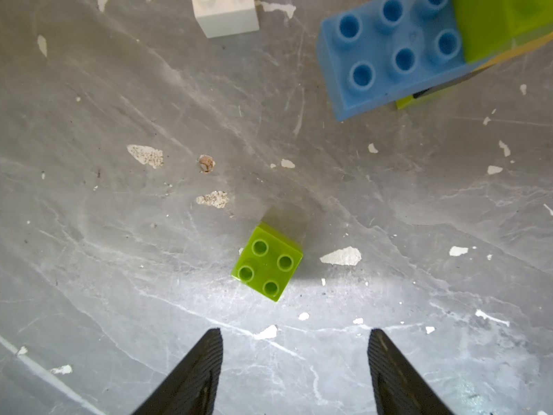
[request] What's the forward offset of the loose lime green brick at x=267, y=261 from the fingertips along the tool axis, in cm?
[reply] 4.4 cm
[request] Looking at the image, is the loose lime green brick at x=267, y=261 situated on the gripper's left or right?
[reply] left
